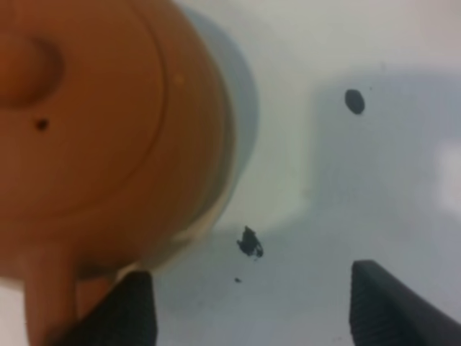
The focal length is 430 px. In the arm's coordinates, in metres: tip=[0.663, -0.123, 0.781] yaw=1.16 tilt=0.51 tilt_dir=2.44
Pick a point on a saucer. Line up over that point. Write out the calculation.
Saucer: pixel (199, 228)
Going straight down, the gripper lands at: (226, 271)
Gap right in the image ~ -0.009 m
Gap up in the image ~ 0.016 m
Image right, in the arm's axes = (cos(yaw), sin(yaw)) = (cos(1.16), sin(1.16)) = (0.399, 0.917)
Image up, in the arm's axes = (-sin(yaw), cos(yaw)) = (-0.917, 0.399)
Move = gap right * image right + gap up * image up = -0.009 * (0.399, 0.917) + 0.016 * (-0.917, 0.399) = (-0.018, -0.002) m
Target = tip + move = (0.663, -0.123) + (-0.018, -0.002) = (0.645, -0.125) m
Distance to move = sqrt((-0.018)**2 + (-0.002)**2) = 0.018 m
Lined up already (within 0.02 m)? 0.018 < 0.02, so yes
